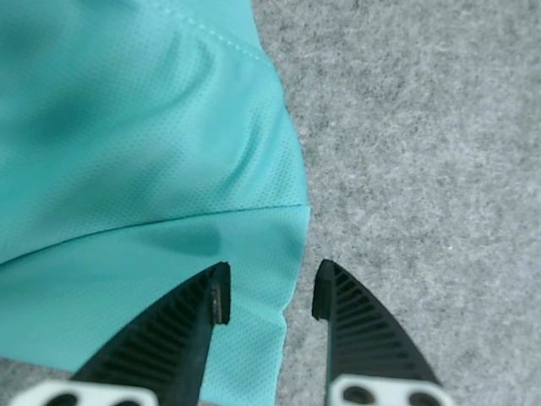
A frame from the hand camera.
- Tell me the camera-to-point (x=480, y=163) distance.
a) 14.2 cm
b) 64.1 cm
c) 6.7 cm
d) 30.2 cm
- a)
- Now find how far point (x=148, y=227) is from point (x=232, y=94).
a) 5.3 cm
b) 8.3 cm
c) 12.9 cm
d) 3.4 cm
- a)
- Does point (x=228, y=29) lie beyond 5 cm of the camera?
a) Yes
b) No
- a)
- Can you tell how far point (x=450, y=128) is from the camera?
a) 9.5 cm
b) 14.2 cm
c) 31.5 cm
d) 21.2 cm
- b)
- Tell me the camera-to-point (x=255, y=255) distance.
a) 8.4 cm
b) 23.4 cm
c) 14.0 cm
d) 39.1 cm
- c)
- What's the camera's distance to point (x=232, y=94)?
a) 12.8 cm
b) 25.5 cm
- a)
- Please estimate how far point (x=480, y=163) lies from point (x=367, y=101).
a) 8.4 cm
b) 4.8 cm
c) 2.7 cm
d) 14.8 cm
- b)
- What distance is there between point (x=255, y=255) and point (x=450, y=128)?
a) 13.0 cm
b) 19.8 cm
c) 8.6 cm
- c)
